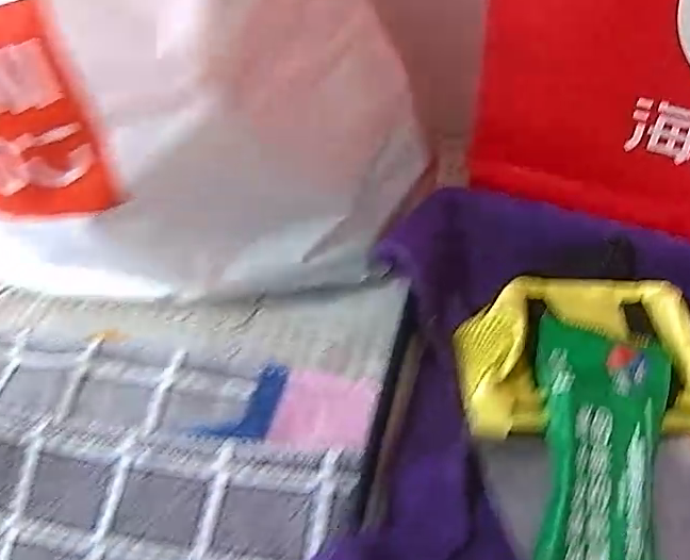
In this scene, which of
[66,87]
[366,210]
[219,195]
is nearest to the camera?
[66,87]

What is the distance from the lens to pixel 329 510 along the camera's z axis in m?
0.231

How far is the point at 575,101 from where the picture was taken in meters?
0.262

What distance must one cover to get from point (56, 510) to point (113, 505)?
0.026 meters

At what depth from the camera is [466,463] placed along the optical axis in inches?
8.92

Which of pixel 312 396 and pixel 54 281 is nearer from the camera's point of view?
pixel 312 396

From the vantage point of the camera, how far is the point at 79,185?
0.225 meters

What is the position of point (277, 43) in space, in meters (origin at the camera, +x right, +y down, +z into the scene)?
(-0.025, -0.080, 0.209)

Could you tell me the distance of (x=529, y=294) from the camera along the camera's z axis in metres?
0.265

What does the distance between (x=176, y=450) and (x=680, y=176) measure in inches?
9.76

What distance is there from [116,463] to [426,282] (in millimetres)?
147

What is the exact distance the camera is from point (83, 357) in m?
0.283

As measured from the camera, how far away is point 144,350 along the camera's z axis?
11.22 inches

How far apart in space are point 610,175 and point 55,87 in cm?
23.2

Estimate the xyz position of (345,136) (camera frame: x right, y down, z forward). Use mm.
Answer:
(-1, -58, 260)

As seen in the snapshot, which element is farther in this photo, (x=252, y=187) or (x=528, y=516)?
(x=252, y=187)

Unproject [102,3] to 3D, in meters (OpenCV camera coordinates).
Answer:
(-0.073, -0.083, 0.172)

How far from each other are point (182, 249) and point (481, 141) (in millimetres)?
141

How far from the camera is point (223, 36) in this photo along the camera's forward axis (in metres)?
0.186

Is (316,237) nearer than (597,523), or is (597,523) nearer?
(597,523)

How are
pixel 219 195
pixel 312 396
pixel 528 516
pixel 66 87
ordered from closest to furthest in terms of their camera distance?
pixel 66 87, pixel 528 516, pixel 219 195, pixel 312 396

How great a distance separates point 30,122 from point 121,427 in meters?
0.129

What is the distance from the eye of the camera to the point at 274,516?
23.0cm
